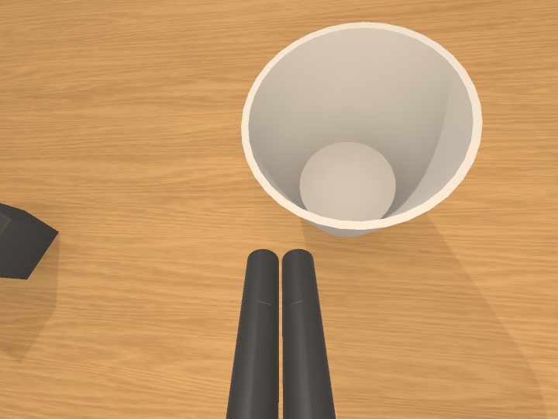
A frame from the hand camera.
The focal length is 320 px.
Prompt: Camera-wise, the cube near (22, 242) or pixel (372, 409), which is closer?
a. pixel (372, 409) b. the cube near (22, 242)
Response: a.

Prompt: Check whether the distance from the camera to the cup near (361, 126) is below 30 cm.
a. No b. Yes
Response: b.

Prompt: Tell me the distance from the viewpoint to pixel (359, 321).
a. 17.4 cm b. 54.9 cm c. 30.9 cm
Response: a.

